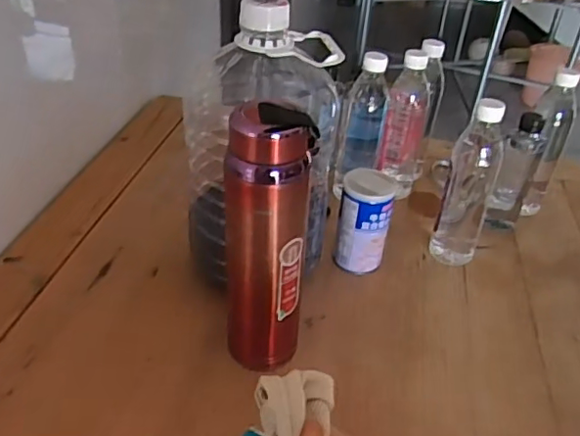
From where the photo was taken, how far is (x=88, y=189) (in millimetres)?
881

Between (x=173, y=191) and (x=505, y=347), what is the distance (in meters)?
0.520

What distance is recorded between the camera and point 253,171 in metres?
0.502

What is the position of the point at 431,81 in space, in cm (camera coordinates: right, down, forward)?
(20.8, -20.0, 85.4)

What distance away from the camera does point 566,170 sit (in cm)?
102.0

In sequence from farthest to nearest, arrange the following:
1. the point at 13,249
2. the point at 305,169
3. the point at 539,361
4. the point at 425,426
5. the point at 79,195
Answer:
the point at 79,195 → the point at 13,249 → the point at 539,361 → the point at 425,426 → the point at 305,169

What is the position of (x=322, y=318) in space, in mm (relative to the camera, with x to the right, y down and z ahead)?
(38, 120, 692)

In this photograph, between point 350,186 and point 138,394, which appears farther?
point 350,186

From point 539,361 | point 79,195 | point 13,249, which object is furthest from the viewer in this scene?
point 79,195

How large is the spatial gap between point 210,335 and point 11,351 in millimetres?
211

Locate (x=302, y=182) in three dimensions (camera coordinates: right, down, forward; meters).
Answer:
(0.011, -0.031, 0.512)

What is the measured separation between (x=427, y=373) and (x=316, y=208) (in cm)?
22.3

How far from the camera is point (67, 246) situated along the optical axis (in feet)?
2.517

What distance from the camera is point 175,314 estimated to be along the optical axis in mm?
670

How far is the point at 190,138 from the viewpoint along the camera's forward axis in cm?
66.8

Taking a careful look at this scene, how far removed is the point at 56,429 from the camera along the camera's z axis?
55.2 centimetres

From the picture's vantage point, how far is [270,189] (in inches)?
19.97

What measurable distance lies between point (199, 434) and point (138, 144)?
586 millimetres

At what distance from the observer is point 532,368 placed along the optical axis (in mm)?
647

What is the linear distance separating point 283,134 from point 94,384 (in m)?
0.325

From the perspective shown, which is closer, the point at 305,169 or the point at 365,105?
the point at 305,169

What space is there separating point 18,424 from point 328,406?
306 mm

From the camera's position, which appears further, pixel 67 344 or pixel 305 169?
pixel 67 344
